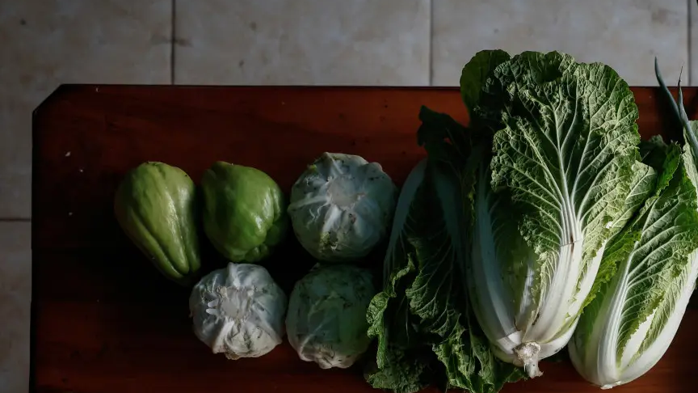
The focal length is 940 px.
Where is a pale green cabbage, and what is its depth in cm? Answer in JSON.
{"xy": [341, 207], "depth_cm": 91.9}
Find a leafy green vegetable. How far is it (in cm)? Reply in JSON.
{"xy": [544, 195], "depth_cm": 85.6}
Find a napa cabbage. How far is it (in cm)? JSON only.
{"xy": [648, 272], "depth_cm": 91.7}
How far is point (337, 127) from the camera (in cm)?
101.4
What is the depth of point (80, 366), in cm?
99.0
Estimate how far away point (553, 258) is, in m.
0.85
